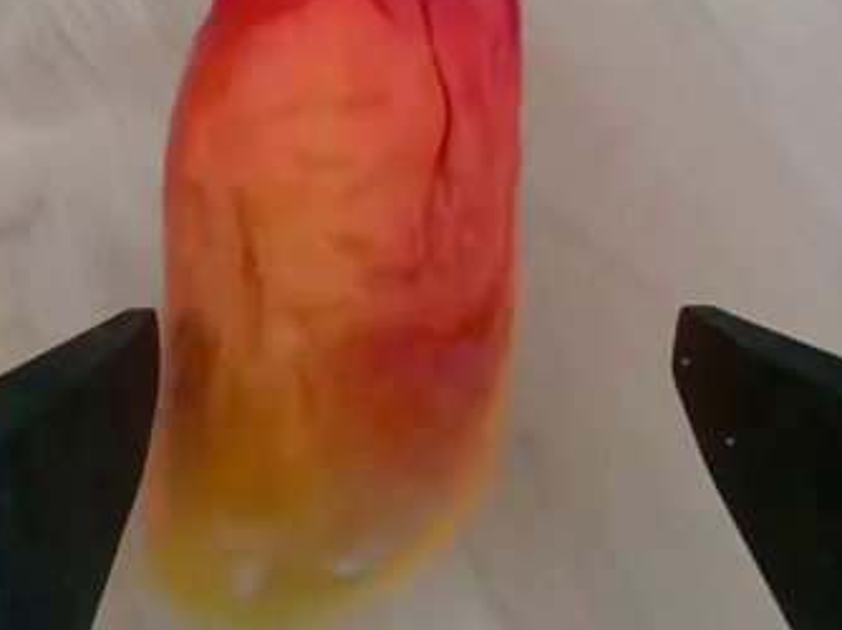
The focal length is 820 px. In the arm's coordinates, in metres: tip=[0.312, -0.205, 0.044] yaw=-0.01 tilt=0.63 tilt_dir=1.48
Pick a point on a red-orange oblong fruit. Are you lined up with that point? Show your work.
Red-orange oblong fruit: pixel (334, 223)
Going straight down, the gripper lands at: (415, 338)
Offset right in the picture ≈ -0.011 m
Offset up in the picture ≈ 0.014 m
Picture right, in the arm's axes = (cos(yaw), sin(yaw)) = (cos(-0.01), sin(-0.01)) = (1.000, -0.010)
Picture up, in the arm's axes = (-sin(yaw), cos(yaw)) = (0.010, 1.000)
Move = offset right * picture right + offset up * picture up = -0.011 * (1.000, -0.010) + 0.014 * (0.010, 1.000) = (-0.011, 0.014) m
Target = tip + move = (0.312, -0.205) + (-0.011, 0.014) = (0.301, -0.191) m
Length of the move = sqrt((-0.011)^2 + 0.014^2) = 0.018 m
Lined up (within 0.02 m)? 0.018 < 0.02, so yes
